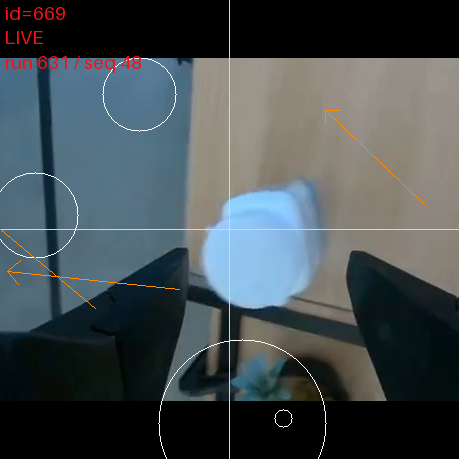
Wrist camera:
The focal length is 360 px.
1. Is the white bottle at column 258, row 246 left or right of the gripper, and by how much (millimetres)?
About 2mm left, I think.
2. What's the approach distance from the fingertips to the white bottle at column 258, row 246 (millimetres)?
30mm in the pointing direction.
